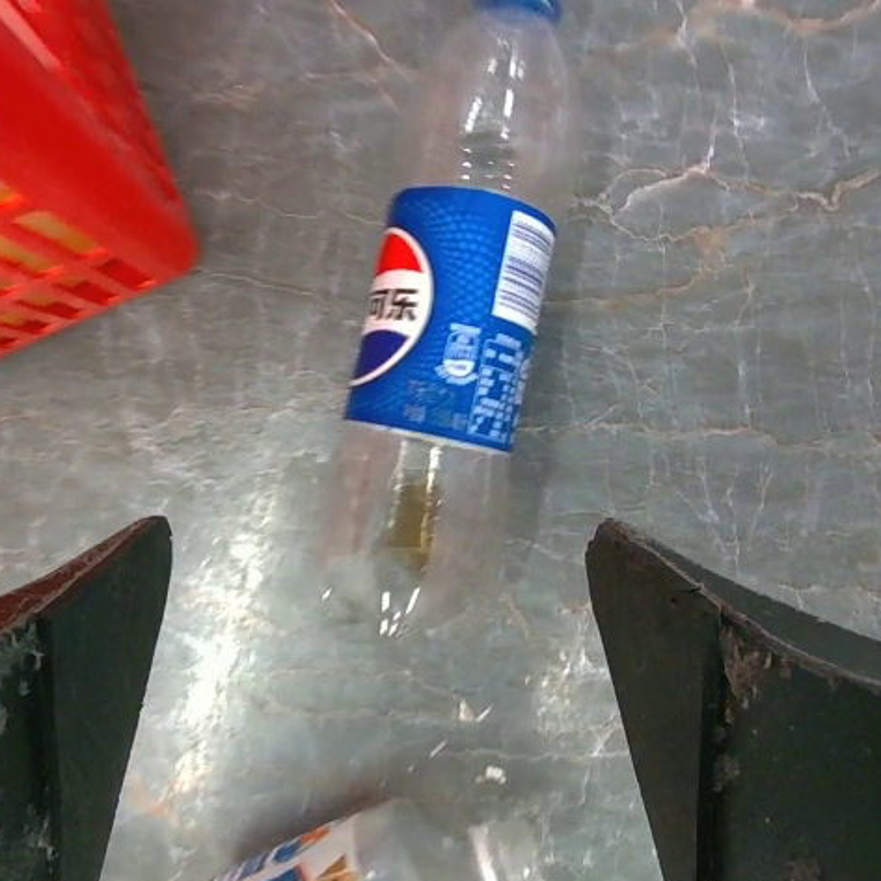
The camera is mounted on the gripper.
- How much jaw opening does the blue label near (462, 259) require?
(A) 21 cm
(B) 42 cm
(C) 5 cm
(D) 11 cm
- (C)
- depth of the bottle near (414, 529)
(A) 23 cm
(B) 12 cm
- (A)
